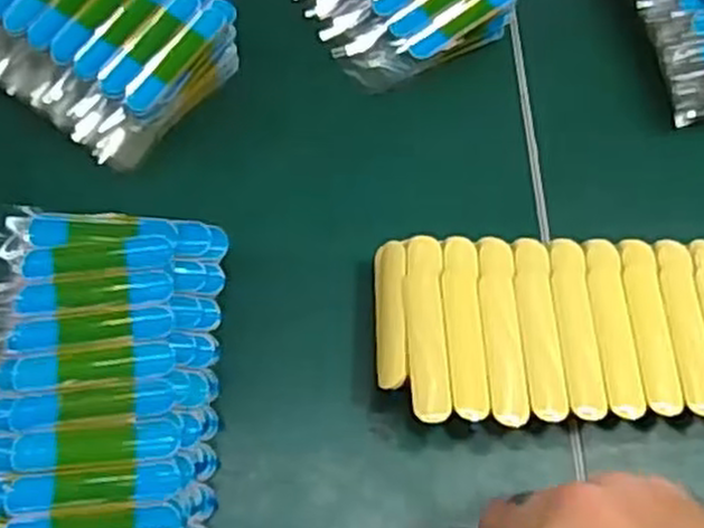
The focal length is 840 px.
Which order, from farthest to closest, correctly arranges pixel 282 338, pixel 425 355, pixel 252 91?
pixel 252 91
pixel 282 338
pixel 425 355

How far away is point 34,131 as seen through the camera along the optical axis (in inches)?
15.24

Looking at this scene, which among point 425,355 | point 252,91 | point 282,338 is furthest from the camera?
point 252,91

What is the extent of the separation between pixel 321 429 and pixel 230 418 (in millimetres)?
39

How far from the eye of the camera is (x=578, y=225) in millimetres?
399

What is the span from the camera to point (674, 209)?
0.404 metres

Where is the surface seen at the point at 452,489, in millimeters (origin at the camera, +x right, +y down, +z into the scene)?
(41, 91, 349)

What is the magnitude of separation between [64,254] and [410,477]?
17.0cm

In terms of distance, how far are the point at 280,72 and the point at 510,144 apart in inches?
4.82

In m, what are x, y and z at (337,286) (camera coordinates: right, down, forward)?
(-0.007, 0.010, 0.381)

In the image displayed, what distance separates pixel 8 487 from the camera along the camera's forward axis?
12.31 inches

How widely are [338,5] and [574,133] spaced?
0.138 m

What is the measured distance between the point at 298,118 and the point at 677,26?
0.189 metres

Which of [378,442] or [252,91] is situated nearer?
[378,442]

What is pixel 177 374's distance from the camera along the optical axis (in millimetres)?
332

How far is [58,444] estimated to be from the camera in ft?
1.043

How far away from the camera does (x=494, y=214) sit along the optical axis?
0.401m

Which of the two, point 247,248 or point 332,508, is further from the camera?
point 247,248

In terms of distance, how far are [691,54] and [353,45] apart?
162mm

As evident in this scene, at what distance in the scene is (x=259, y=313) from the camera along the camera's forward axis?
37.7 cm

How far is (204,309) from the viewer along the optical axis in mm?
348

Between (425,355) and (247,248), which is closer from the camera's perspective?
(425,355)

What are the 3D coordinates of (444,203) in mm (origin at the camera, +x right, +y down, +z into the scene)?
(44, -30, 404)
